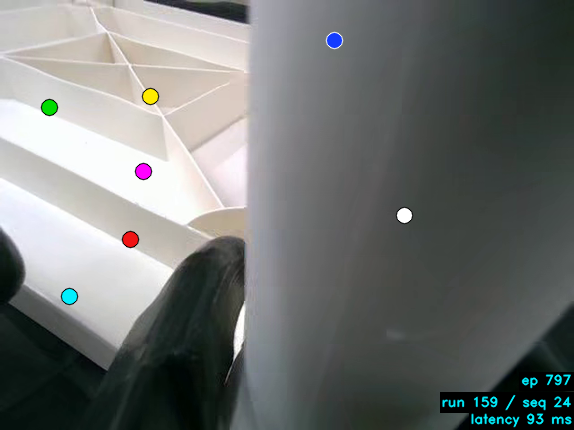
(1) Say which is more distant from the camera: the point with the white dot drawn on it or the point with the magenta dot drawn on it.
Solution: The point with the magenta dot drawn on it.
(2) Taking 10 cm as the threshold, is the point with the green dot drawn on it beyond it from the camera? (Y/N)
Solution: Y.
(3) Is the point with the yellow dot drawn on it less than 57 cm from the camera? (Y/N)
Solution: Y.
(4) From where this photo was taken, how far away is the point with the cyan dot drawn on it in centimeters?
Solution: Approx. 13.1 cm.
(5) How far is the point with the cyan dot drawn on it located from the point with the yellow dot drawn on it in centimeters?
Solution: Approx. 17.3 cm.
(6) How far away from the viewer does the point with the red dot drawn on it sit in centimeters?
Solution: Approx. 16.3 cm.
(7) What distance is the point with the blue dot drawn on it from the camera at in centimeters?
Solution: Approx. 4.2 cm.
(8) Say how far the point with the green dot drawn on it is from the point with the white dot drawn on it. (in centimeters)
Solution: Approx. 26.6 cm.
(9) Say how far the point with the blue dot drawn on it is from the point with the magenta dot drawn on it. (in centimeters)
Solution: Approx. 18.5 cm.
